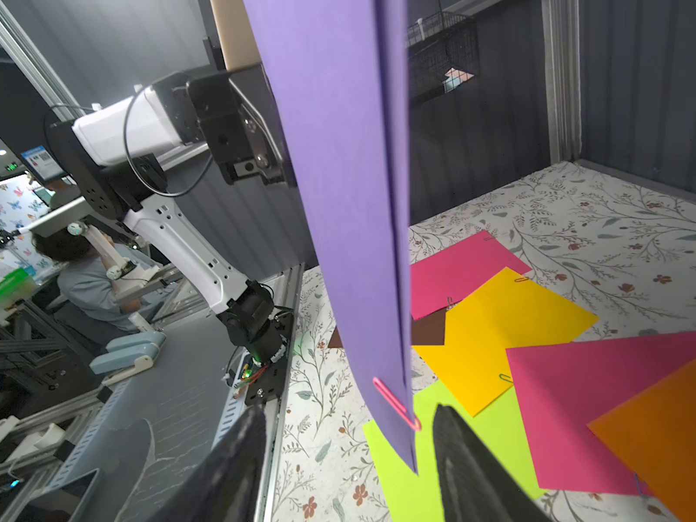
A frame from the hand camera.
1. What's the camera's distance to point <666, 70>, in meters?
0.445 m.
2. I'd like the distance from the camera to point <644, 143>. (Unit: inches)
20.6 in.
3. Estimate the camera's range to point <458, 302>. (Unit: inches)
19.3 in.
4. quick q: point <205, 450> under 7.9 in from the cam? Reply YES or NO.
NO.
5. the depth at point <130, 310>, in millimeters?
1258 mm.
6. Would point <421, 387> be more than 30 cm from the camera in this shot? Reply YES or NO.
YES.
